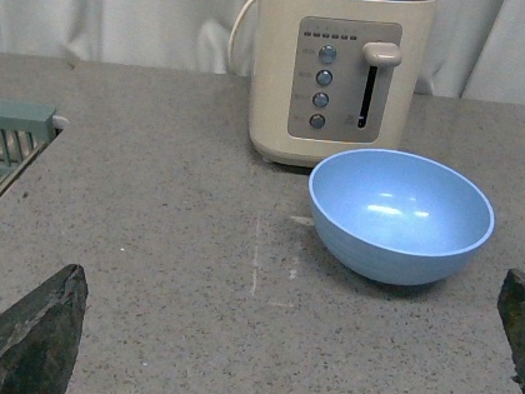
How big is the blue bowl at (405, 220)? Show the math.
Real span: about 13.2 cm
Edge pixels: (313, 217), (493, 217)
Span in pixels = 493 - 313 = 180 px
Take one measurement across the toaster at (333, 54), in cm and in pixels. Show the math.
Real span: about 14.5 cm
Edge pixels: (255, 48), (420, 62)
Span in pixels = sqrt((420 - 255)^2 + (62 - 48)^2) = 166 px
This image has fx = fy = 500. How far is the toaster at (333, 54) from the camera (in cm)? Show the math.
Distance from the camera = focal length * real span / span in pixels = 500 * 14.5 / 166 = 43.7 cm
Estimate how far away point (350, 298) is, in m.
0.36
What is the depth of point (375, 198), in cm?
43.5
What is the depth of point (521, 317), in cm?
9.1
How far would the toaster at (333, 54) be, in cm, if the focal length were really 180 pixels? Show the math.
Distance from the camera = focal length * real span / span in pixels = 180 * 14.5 / 166 = 15.7 cm
